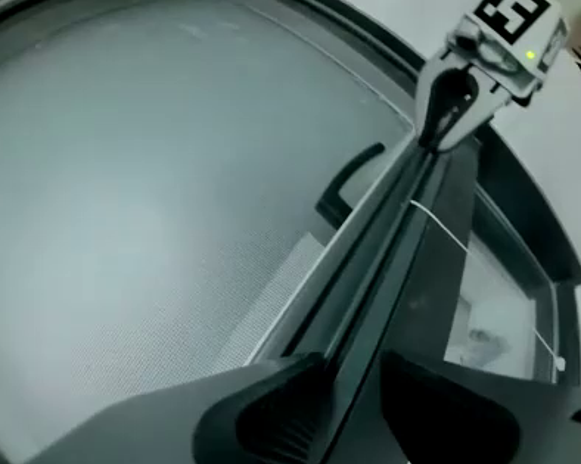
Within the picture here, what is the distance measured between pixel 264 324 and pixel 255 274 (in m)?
0.045

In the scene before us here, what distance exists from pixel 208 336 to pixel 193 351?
0.016 meters

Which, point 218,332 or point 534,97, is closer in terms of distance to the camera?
point 218,332

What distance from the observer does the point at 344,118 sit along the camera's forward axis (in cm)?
34.8

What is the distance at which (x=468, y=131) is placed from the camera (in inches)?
6.54

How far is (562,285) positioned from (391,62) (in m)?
0.871

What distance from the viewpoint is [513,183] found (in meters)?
0.363

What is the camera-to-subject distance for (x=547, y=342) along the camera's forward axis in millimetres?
313

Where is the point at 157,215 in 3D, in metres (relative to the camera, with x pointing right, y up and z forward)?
(-0.123, 0.016, 0.204)

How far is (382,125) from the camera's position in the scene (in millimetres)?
378

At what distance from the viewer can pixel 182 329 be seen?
16.9 cm

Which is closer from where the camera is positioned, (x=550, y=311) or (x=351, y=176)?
(x=351, y=176)

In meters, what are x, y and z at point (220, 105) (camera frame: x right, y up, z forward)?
(-0.099, 0.166, 0.285)

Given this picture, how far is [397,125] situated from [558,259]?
64.7 cm

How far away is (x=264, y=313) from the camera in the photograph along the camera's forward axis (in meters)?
0.189

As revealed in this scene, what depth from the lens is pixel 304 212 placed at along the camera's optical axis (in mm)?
243

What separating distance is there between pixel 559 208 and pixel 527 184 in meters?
0.139

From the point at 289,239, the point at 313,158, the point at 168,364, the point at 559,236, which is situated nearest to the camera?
the point at 168,364

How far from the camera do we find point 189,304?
0.179 meters

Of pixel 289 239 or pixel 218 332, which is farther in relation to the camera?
pixel 289 239

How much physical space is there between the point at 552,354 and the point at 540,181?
50.2 cm

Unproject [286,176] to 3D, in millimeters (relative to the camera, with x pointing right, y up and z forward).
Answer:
(-5, 65, 260)

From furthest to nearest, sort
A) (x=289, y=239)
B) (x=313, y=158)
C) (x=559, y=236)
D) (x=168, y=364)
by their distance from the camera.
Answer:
(x=559, y=236), (x=313, y=158), (x=289, y=239), (x=168, y=364)
